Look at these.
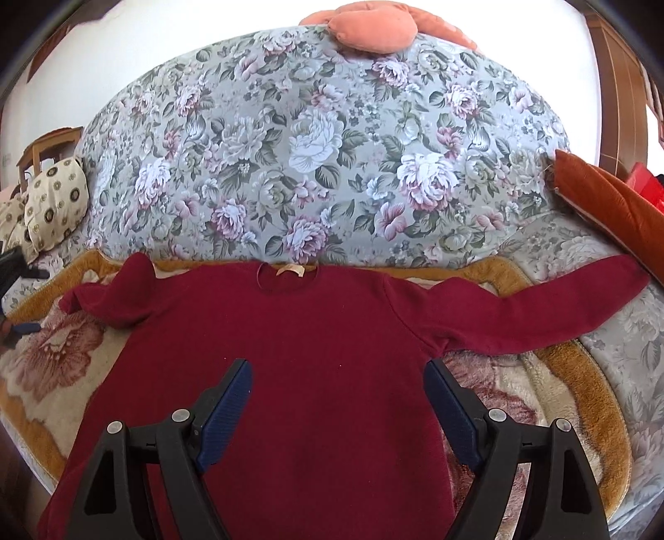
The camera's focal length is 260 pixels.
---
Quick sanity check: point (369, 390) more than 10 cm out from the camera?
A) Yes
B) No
A) Yes
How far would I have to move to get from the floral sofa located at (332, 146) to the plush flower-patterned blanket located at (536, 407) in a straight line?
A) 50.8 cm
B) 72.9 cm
A) 50.8 cm
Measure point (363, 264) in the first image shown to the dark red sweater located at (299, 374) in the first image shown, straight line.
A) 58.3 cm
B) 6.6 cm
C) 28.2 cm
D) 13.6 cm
C) 28.2 cm
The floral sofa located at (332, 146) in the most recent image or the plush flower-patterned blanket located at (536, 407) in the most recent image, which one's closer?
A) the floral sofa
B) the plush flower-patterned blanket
B) the plush flower-patterned blanket
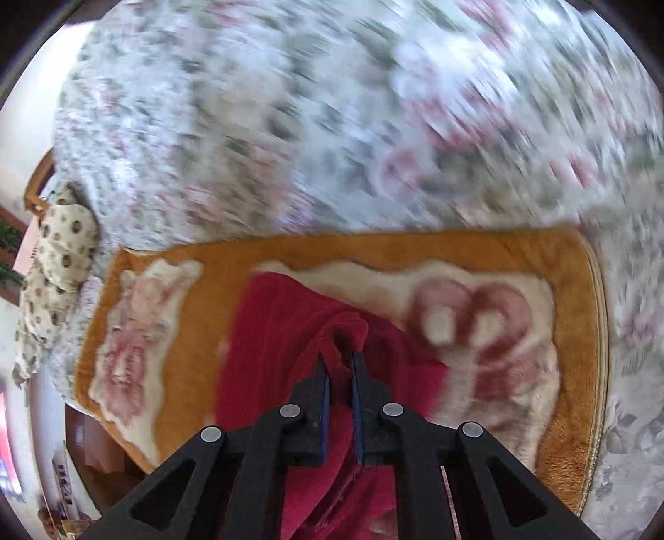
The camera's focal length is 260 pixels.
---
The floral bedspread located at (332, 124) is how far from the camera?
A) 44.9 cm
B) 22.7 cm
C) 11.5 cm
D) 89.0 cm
B) 22.7 cm
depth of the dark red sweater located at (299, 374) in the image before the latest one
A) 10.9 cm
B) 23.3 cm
B) 23.3 cm
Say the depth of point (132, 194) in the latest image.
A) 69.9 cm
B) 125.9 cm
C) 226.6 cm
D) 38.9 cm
D) 38.9 cm
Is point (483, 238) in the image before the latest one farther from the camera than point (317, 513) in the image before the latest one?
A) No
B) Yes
B) Yes
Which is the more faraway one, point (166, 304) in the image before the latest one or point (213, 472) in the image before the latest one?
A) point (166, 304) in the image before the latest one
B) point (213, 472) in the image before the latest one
A) point (166, 304) in the image before the latest one
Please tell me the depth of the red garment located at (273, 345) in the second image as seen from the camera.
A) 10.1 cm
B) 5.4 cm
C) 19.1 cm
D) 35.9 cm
C) 19.1 cm
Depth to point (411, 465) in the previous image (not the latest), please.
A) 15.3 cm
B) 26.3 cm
A) 15.3 cm
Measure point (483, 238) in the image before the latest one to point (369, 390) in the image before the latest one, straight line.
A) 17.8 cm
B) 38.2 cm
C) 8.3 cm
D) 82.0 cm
B) 38.2 cm
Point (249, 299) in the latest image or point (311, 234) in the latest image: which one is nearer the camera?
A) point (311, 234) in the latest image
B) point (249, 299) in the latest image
B) point (249, 299) in the latest image
